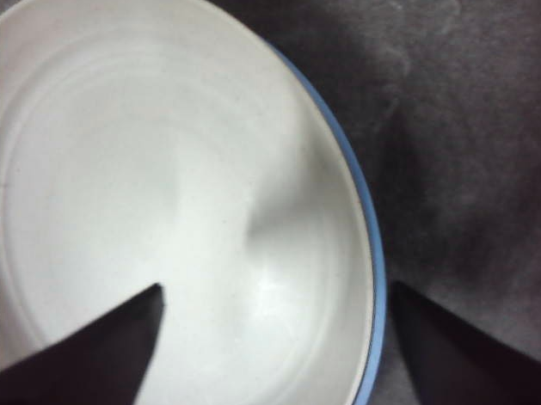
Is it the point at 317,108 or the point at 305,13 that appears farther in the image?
the point at 305,13

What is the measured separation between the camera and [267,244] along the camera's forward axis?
155mm

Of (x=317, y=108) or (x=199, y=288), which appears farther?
(x=199, y=288)

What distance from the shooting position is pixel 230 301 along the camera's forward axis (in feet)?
0.539

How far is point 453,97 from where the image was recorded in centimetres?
12.6

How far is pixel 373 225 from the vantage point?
4.49 inches

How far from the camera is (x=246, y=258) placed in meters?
0.159

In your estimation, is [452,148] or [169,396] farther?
[169,396]

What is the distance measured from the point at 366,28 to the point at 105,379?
132 millimetres

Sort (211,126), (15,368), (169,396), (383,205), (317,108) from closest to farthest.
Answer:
(15,368) → (317,108) → (383,205) → (211,126) → (169,396)

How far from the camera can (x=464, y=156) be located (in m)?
0.126

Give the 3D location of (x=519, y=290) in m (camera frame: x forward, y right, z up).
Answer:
(0.122, 0.079, -0.028)

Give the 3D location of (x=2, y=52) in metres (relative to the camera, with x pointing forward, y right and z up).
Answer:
(0.163, -0.112, 0.063)

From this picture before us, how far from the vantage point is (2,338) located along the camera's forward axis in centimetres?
20.1

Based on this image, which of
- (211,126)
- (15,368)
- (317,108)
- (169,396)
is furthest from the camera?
(169,396)

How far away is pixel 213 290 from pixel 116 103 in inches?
3.69

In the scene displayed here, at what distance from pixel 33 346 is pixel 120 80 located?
0.143m

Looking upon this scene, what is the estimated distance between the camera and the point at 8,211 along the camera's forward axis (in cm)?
20.3

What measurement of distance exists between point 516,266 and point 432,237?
2.6cm

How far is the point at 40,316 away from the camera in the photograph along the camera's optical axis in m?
0.205

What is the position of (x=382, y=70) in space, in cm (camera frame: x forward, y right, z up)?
(13.4, 3.9, 4.6)

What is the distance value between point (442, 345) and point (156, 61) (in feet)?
0.465

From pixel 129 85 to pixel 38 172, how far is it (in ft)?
0.228
